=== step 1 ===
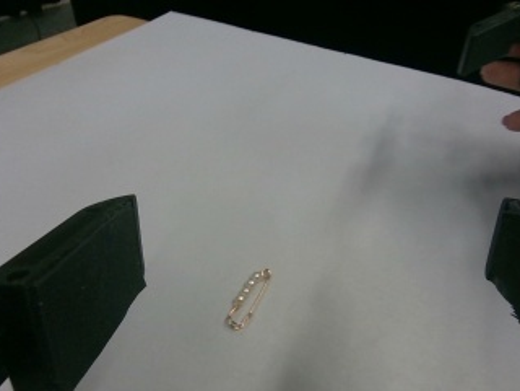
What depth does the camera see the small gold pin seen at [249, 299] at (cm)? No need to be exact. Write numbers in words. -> Nineteen centimetres
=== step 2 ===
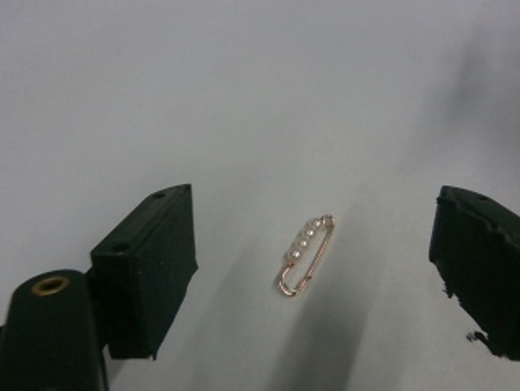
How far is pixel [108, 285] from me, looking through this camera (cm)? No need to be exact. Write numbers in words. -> Seven centimetres
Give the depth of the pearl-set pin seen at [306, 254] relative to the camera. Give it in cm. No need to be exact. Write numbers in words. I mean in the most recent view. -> Fourteen centimetres
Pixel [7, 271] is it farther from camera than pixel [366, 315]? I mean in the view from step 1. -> No
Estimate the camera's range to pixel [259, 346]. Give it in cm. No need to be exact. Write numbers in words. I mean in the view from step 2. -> Twelve centimetres
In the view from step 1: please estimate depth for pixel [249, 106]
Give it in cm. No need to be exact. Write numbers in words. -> Thirty-three centimetres
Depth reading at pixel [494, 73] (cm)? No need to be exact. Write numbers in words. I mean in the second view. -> Twenty-two centimetres
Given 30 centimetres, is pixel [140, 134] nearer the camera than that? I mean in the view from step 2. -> Yes
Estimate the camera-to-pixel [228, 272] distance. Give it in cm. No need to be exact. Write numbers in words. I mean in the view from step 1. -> Twenty centimetres
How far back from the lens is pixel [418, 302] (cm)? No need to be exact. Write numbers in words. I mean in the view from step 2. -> Thirteen centimetres
